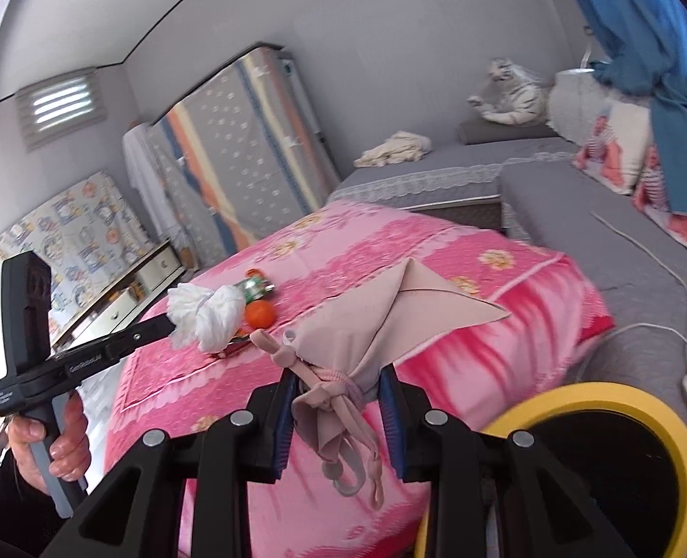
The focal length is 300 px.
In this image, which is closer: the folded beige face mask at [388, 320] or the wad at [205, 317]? the folded beige face mask
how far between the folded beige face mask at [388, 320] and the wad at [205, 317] approximately 0.5 feet
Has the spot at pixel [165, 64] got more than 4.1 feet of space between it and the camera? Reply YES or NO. YES
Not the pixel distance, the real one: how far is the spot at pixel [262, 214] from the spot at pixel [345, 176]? approximately 2.5 feet
